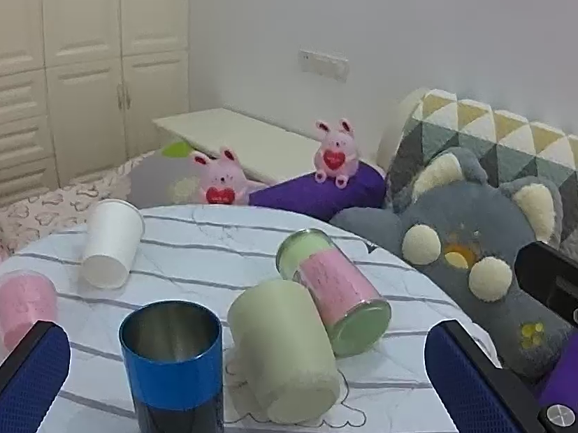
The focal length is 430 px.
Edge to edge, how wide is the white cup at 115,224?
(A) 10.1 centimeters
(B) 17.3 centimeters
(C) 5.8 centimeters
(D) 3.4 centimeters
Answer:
C
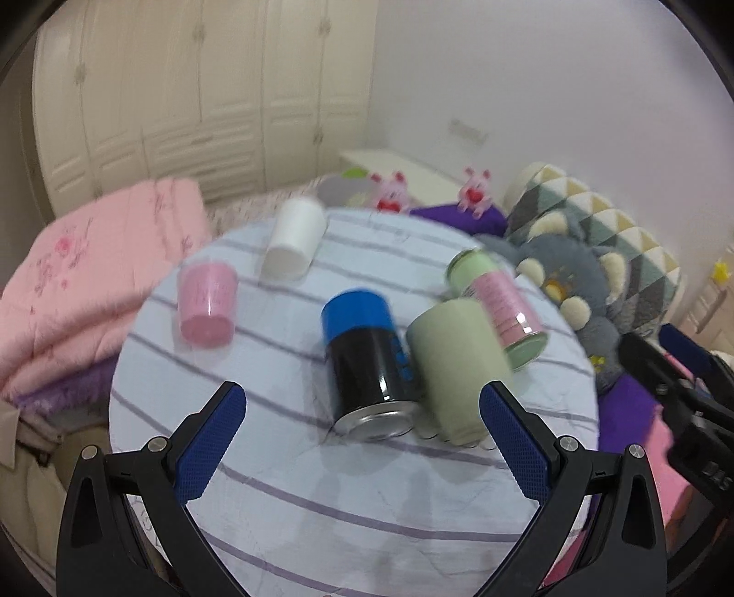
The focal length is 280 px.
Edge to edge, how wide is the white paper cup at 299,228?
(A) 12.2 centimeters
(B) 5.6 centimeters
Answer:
B
